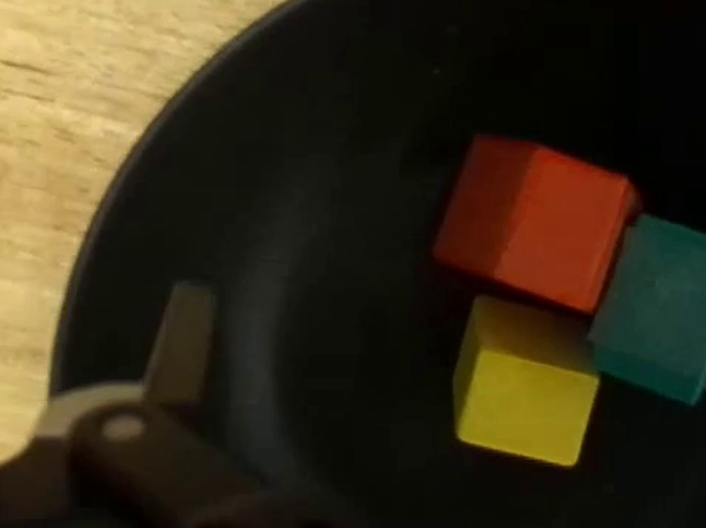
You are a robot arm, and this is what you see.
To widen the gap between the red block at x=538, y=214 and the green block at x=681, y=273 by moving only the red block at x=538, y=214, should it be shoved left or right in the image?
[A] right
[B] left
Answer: [B] left
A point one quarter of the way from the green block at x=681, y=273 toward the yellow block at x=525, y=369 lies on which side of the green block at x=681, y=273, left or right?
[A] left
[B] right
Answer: [A] left
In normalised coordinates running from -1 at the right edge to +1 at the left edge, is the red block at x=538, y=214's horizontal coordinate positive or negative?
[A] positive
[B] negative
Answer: [B] negative
